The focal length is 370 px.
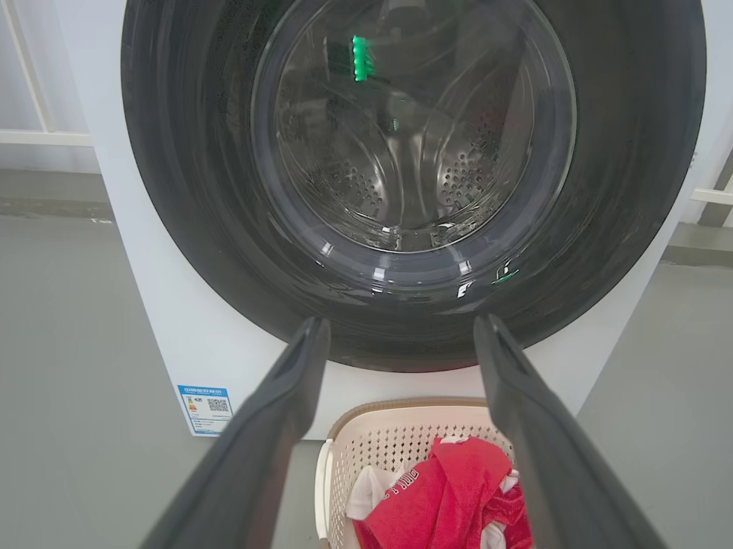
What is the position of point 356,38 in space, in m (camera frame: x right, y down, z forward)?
(-0.009, -0.214, 0.343)

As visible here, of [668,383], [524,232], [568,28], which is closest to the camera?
[568,28]

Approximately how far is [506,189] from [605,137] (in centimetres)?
10.8

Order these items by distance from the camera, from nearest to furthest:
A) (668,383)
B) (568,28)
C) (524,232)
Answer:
(568,28) < (524,232) < (668,383)

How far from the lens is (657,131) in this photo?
31.2 cm

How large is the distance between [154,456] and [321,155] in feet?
1.649

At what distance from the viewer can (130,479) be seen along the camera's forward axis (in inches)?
20.81

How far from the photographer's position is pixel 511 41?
0.332m

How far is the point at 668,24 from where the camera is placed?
0.267 metres

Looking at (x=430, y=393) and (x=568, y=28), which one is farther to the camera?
(x=430, y=393)

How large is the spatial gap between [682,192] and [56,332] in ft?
3.347

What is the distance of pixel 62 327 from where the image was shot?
0.754 m

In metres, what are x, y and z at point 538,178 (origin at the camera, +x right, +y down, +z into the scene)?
(0.188, -0.105, 0.394)

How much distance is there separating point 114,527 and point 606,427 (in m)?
0.833

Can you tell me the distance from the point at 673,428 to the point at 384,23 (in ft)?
2.977

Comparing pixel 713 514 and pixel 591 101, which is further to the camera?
pixel 713 514

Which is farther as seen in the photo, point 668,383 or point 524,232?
point 668,383

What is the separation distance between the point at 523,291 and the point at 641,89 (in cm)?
22.8

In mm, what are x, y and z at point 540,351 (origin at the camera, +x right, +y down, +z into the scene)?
(229, 101, 465)

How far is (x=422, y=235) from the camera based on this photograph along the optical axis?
1.495 ft

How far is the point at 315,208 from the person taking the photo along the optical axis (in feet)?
1.409

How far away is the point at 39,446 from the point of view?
556 mm

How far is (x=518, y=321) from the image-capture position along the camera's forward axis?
0.428 m
